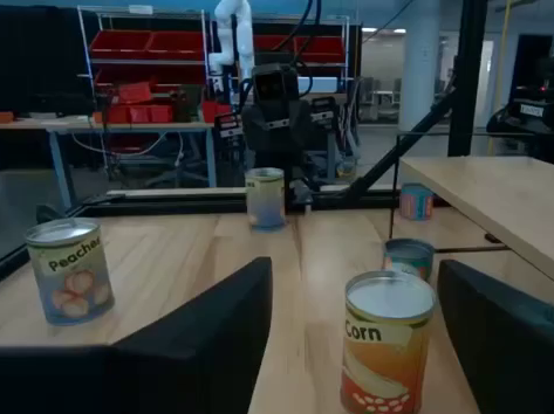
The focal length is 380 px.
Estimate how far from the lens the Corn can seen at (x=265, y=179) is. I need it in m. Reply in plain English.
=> The Corn can seen at (x=265, y=179) is at a depth of 0.620 metres.
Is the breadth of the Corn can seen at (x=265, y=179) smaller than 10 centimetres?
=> Yes.
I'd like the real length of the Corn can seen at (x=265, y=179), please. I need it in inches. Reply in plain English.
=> The object referred to as the Corn can seen at (x=265, y=179) is roughly 4.2 inches long.
